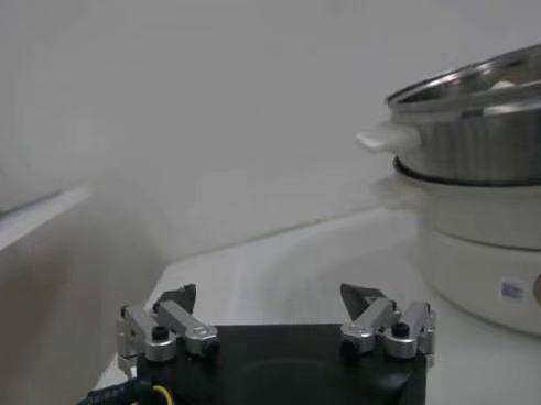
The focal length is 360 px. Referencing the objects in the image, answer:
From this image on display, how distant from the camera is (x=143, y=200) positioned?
27.95 inches

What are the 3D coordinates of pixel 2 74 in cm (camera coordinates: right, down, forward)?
(-49.7, -23.8, 63.9)

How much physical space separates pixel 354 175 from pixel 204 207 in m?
0.296

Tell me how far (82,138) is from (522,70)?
704mm

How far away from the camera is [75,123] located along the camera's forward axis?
0.666 m

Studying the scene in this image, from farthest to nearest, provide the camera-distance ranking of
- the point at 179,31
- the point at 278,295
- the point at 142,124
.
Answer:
the point at 142,124
the point at 179,31
the point at 278,295

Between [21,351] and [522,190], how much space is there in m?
1.013

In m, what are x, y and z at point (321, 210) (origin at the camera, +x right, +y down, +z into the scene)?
(0.098, 0.016, 0.716)

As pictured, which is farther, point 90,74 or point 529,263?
point 90,74

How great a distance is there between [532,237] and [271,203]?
0.472 m

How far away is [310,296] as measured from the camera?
48.6 centimetres

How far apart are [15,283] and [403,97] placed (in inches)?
33.37

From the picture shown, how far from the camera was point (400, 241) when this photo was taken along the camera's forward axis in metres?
0.556

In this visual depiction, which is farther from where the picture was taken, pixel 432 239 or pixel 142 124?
pixel 142 124

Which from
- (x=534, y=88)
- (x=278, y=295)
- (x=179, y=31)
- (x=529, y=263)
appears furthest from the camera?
(x=179, y=31)

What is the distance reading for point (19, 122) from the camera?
664 mm

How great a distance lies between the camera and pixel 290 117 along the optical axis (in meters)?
0.666

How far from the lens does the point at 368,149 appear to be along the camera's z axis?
0.351m

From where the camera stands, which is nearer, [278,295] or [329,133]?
[278,295]

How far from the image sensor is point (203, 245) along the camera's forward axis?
0.737 meters

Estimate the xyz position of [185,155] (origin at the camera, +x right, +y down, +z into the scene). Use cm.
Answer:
(-16.3, -8.9, 68.5)

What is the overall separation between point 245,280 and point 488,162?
394mm

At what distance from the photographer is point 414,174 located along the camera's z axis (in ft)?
1.183
